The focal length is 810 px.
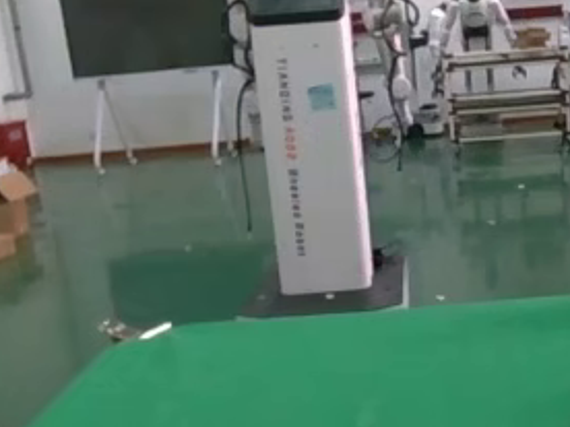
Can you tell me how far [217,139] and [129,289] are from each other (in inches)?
121.61

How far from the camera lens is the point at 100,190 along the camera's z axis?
5.919 m

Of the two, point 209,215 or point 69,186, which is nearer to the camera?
point 209,215

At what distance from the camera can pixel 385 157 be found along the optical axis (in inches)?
224.81

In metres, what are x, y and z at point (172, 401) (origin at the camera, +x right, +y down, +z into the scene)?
(-0.100, 0.171, 0.754)

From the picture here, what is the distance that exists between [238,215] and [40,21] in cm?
330.3

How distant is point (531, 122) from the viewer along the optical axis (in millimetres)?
5860

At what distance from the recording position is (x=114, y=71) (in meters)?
6.780

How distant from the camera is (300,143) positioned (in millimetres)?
2784

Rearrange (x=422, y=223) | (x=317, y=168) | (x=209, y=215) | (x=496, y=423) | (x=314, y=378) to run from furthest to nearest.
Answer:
(x=209, y=215)
(x=422, y=223)
(x=317, y=168)
(x=314, y=378)
(x=496, y=423)

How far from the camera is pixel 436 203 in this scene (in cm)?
445.1

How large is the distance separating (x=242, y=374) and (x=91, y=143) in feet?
22.360

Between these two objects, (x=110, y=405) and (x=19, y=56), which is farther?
(x=19, y=56)

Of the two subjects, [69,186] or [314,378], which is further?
[69,186]

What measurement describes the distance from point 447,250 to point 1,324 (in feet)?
6.456

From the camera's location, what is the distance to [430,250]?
3.700 meters

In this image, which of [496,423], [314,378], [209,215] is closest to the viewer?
[496,423]

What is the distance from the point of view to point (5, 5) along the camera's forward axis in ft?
23.981

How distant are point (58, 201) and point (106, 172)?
78.5 cm

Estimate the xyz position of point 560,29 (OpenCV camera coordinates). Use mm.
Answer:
(2082, -1397, 5962)

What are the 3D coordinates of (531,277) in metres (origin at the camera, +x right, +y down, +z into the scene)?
(1.008, 0.261, 3.210)

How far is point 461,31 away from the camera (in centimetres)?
590.1

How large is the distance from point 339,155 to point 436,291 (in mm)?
769
